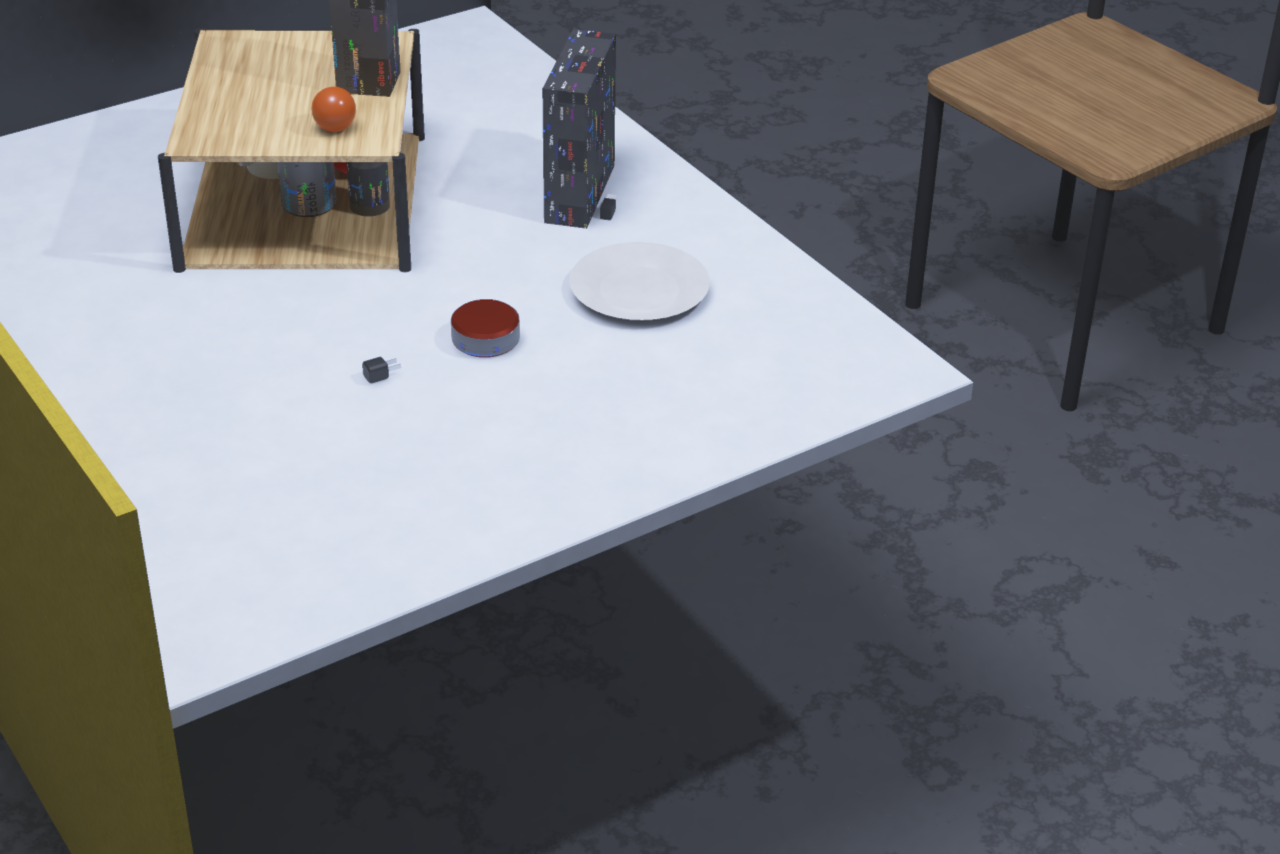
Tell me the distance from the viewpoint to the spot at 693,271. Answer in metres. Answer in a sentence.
The distance between the camera and the spot at 693,271 comes out to 2.77 meters.
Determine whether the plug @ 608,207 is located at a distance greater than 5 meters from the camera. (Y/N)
N
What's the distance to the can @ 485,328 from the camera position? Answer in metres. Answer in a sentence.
Relative to the camera, the can @ 485,328 sits at a depth of 2.62 meters.
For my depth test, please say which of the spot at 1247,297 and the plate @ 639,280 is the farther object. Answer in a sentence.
From the camera's viewpoint, the farther of the spot at 1247,297 and the plate @ 639,280 is the spot at 1247,297.
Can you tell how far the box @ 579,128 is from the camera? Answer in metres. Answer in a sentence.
The camera is separated from the box @ 579,128 by 2.78 meters.
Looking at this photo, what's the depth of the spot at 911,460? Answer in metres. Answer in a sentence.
Relative to the camera, the spot at 911,460 sits at a depth of 3.50 meters.
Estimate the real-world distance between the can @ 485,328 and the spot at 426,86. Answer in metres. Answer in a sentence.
Measured point to point, the can @ 485,328 and the spot at 426,86 are 0.69 meters apart.
